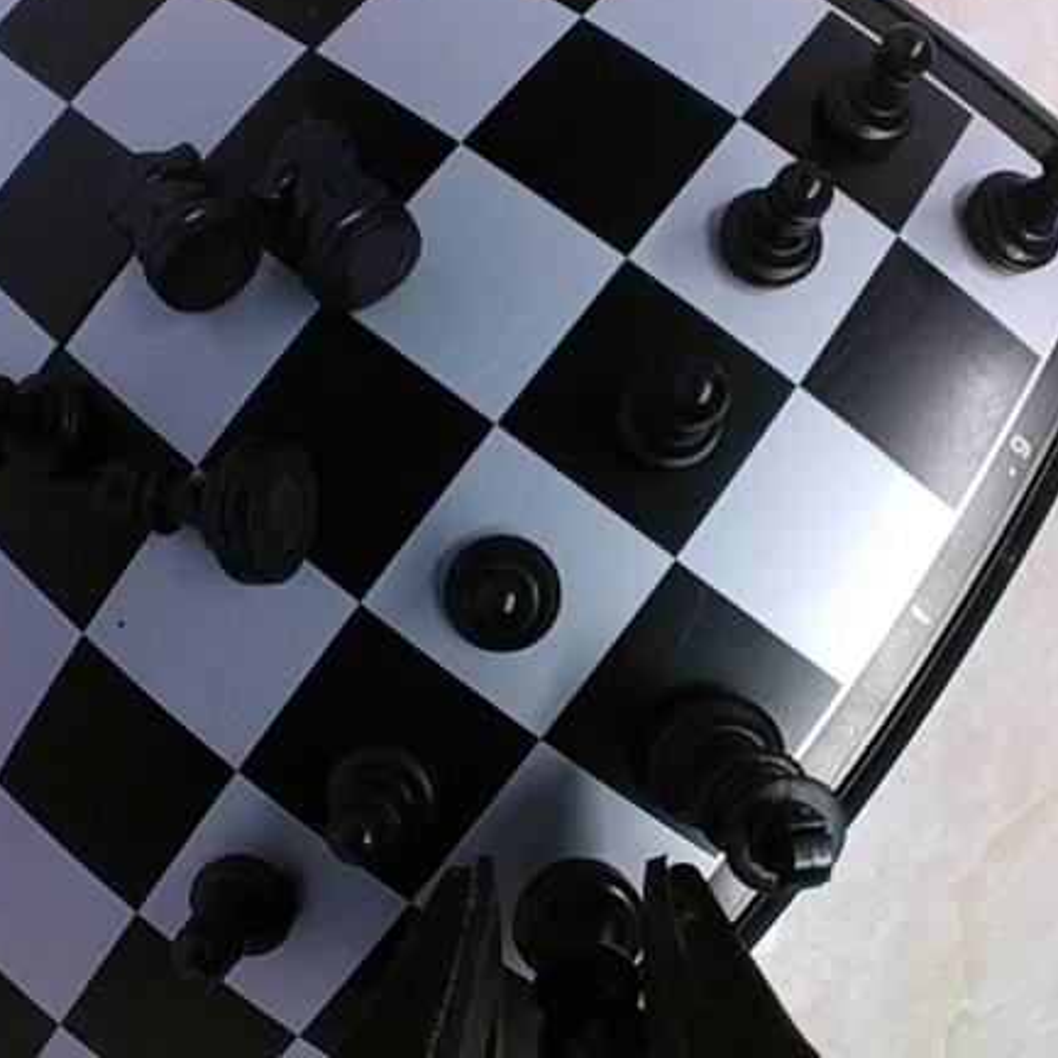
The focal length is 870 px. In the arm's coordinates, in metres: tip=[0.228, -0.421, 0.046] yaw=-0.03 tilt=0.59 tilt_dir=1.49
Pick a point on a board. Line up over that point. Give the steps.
Board: pixel (37, 714)
Going straight down, the gripper lands at: (565, 860)
Gap right in the image ≈ -0.083 m
Gap up in the image ≈ 0.018 m
Image right, in the arm's axes = (cos(yaw), sin(yaw)) = (cos(-0.03), sin(-0.03)) = (1.000, -0.030)
Image up, in the arm's axes = (-sin(yaw), cos(yaw)) = (0.030, 1.000)
Move = gap right × image right + gap up × image up = -0.083 × (1.000, -0.030) + 0.018 × (0.030, 1.000) = (-0.082, 0.020) m
Target = tip + move = (0.228, -0.421) + (-0.082, 0.020) = (0.146, -0.401) m
Distance to move = √((-0.082)² + 0.020²) = 0.084 m
Lined up before moving (within 0.02 m)? 0.084 ≥ 0.02, so no
